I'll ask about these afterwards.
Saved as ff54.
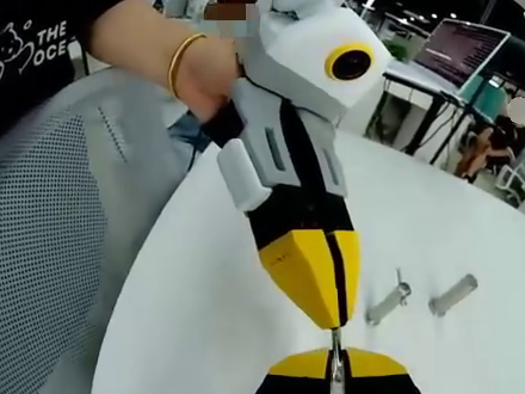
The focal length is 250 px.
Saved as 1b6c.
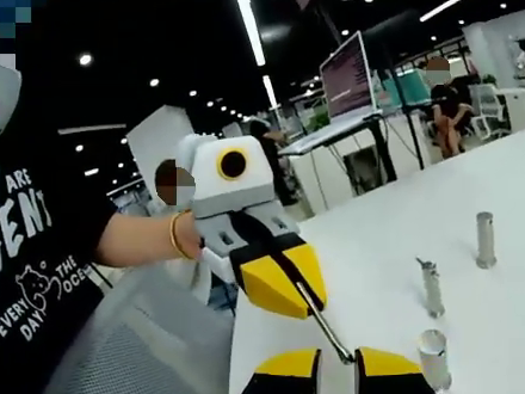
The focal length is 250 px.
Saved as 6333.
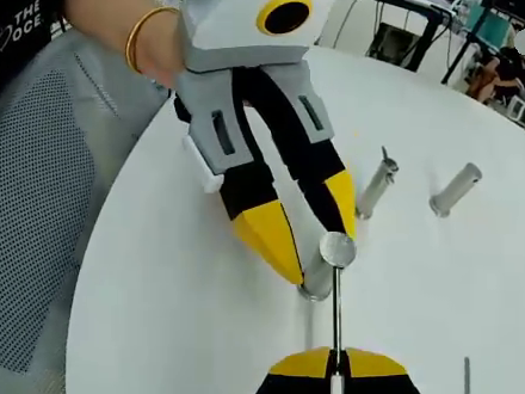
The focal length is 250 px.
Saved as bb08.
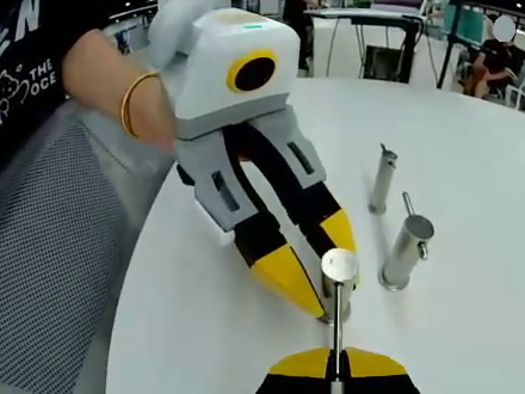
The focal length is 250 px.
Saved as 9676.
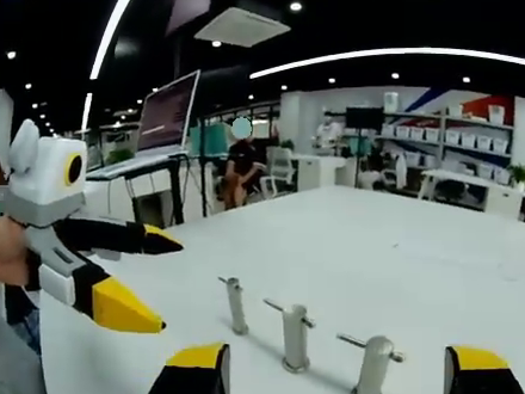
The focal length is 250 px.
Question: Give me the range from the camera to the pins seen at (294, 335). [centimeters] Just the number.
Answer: 17.3

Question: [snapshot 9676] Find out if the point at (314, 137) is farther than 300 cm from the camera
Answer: yes

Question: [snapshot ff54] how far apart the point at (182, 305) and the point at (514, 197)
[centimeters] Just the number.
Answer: 396.7

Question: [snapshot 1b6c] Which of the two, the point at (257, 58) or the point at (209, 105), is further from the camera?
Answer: point at (209, 105)

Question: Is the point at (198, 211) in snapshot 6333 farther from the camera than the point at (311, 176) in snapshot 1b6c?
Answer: no

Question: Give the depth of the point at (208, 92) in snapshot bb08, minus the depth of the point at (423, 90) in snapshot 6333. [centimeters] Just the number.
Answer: -27.2

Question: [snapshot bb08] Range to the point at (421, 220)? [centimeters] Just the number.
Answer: 12.6

